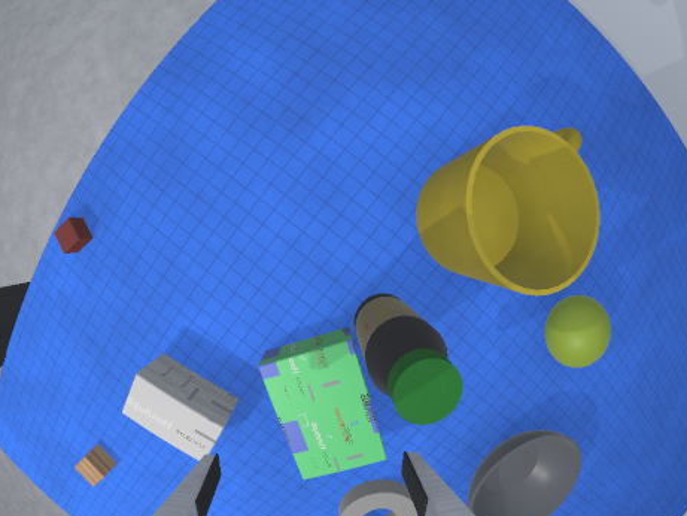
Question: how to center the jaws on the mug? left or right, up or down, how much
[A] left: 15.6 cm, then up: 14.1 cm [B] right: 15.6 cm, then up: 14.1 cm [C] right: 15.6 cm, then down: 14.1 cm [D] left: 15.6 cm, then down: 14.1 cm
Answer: B

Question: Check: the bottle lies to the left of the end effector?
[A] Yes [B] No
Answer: B

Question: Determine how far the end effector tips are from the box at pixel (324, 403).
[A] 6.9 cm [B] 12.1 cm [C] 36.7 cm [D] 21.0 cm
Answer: A

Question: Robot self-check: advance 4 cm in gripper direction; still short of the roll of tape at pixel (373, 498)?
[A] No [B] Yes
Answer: B

